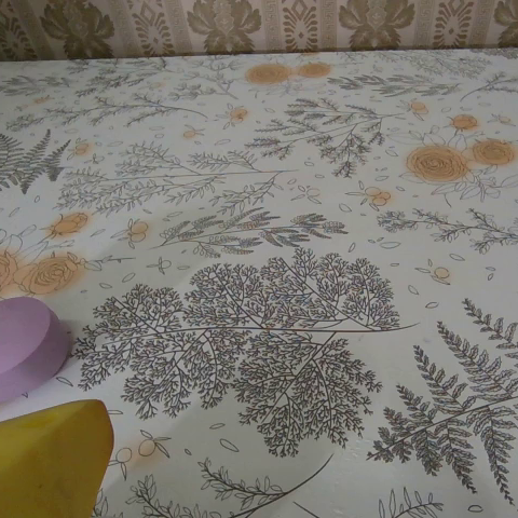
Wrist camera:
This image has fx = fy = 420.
(1) What's the fingertip-to-target distance if the target is the lilac case at (x=16, y=335)?
Solution: About 15.0 centimeters.
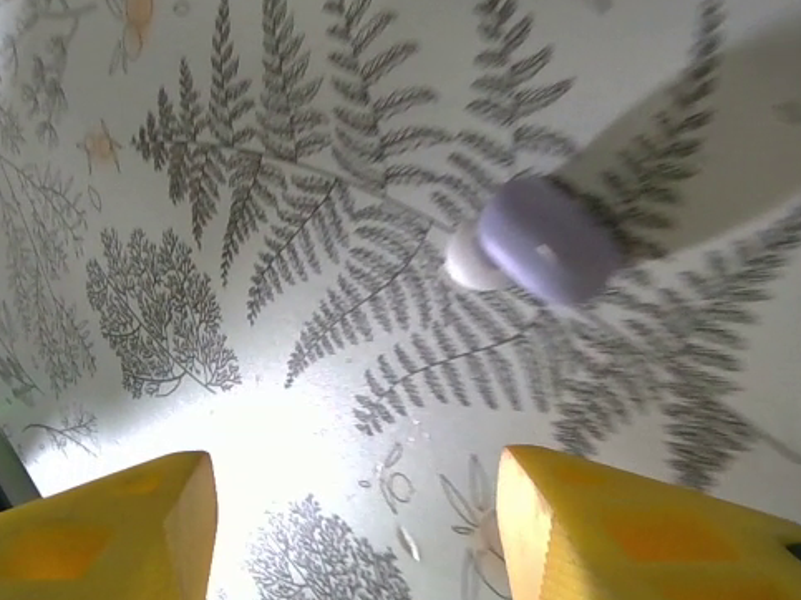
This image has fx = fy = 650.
(2) What's the fingertip-to-target distance if the target is the lilac earbud at (x=534, y=237)?
Solution: About 4.3 centimeters.
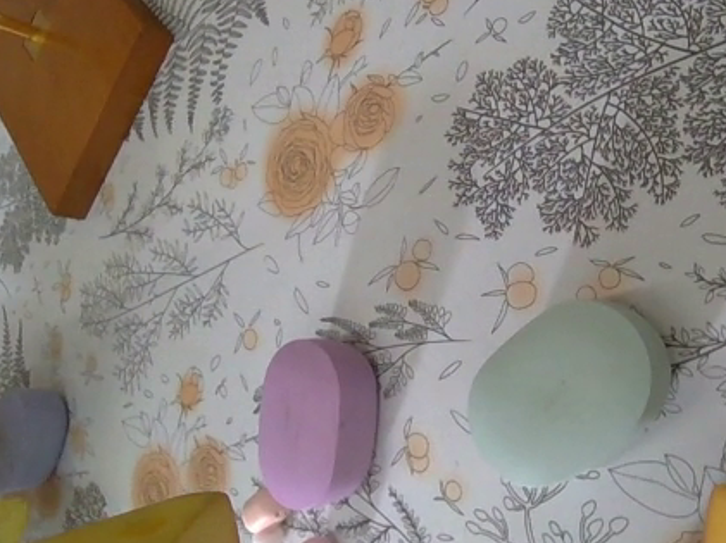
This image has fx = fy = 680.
(3) What's the fingertip-to-target distance if the target is the lilac-pink case at (x=318, y=414)?
Solution: About 14.5 centimeters.
